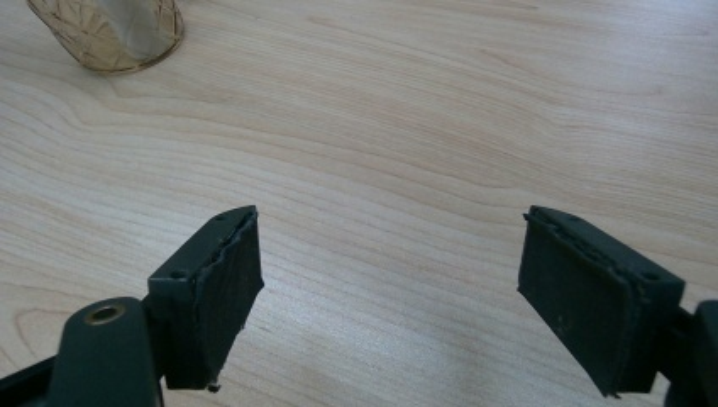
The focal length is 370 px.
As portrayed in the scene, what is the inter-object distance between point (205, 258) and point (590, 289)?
0.245 feet

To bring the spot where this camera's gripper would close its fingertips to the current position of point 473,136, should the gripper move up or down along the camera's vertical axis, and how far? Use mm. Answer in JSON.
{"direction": "up", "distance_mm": 40}

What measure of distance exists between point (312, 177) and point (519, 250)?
96mm

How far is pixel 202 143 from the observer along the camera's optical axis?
0.190 meters

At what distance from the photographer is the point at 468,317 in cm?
13.5

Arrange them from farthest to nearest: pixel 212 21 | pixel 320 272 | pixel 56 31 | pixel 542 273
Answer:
1. pixel 212 21
2. pixel 56 31
3. pixel 320 272
4. pixel 542 273

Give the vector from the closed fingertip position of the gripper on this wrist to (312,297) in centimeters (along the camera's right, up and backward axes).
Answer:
(-2.7, -3.0, -3.0)

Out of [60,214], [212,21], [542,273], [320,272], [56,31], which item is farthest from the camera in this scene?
[212,21]

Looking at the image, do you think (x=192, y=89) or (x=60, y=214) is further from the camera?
(x=192, y=89)

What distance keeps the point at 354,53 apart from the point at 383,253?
0.134 metres

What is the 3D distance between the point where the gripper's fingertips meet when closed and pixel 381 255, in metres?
0.041

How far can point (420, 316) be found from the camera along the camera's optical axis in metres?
0.137

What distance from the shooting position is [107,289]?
0.489ft

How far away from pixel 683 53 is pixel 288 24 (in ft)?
0.778

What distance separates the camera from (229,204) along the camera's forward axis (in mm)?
169

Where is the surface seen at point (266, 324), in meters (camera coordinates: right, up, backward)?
(-0.034, -0.046, -0.138)

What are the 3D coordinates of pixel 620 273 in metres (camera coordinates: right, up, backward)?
(0.046, -0.012, -0.064)

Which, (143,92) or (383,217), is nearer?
(383,217)

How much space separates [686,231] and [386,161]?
0.128m

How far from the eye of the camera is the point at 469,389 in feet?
0.403

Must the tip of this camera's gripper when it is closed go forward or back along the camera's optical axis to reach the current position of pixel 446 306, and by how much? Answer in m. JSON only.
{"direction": "forward", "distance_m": 0.026}

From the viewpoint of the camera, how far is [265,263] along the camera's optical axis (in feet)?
0.498

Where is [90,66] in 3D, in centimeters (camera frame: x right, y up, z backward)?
(-16.3, 8.3, -22.2)

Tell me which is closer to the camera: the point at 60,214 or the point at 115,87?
the point at 60,214

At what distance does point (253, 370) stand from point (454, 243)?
0.091m

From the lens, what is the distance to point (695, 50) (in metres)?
0.210

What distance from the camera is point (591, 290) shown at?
0.070m
